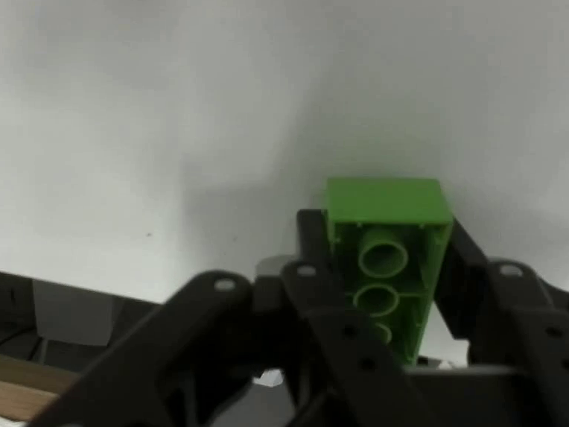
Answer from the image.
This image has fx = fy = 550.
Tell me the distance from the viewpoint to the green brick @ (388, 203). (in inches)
By my estimate, the green brick @ (388, 203) is 5.9 inches from the camera.
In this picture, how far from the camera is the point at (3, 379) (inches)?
Relative to the camera, the point at (3, 379) sits at a depth of 15.4 inches.
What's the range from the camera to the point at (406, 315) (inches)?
From the viewpoint of this photo, the point at (406, 315) is 6.7 inches away.
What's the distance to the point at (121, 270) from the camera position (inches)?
Looking through the camera, the point at (121, 270) is about 8.0 inches away.
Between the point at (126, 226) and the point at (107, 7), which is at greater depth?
Checking the point at (126, 226) against the point at (107, 7), the farther from the camera turns out to be the point at (126, 226).
